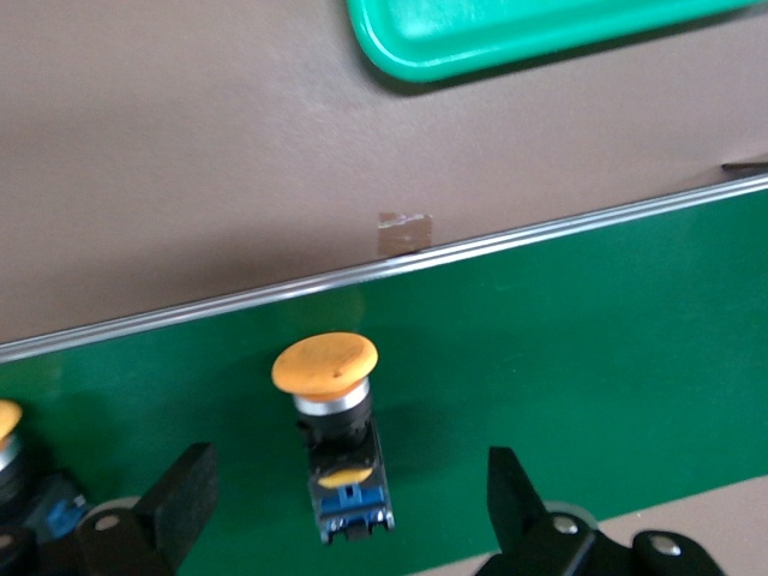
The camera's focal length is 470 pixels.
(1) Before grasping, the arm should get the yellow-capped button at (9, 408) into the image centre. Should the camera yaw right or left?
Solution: left
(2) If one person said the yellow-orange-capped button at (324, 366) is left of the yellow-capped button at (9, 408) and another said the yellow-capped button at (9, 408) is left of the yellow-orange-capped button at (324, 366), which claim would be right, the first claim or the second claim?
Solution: the second claim
